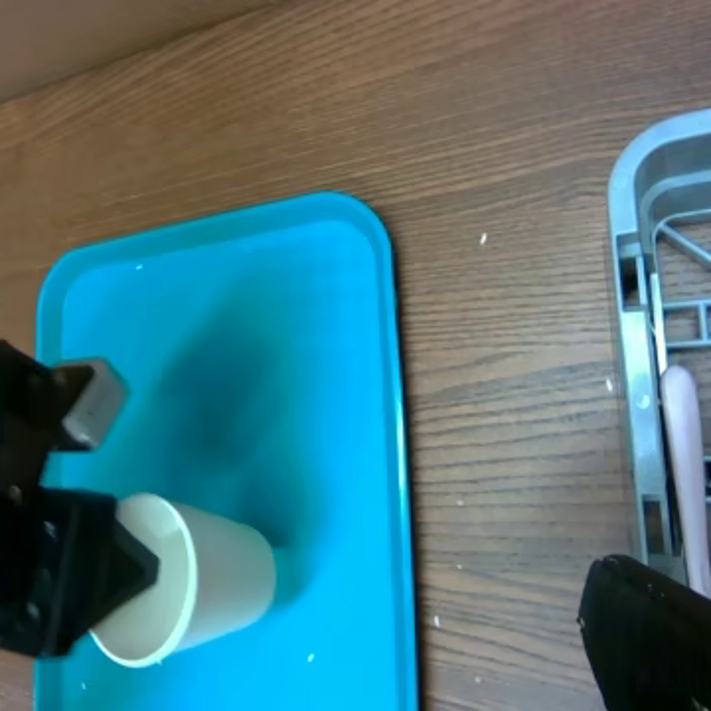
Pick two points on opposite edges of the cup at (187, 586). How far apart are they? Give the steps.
True span ≈ 6.3 cm
Endpoints: (174, 650), (204, 513)
Span in pixels = √((204 − 174)² + (650 − 513)²) = 140 px
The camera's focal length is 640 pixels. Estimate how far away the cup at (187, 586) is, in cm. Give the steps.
Depth = focal length × true span / span in pixels = 640 × 6.3 / 140 = 28.8 cm
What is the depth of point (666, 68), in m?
0.32
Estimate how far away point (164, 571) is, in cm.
30.4
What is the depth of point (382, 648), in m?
0.37
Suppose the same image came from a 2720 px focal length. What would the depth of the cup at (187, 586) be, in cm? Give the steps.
Depth = focal length × true span / span in pixels = 2720 × 6.3 / 140 = 122.4 cm
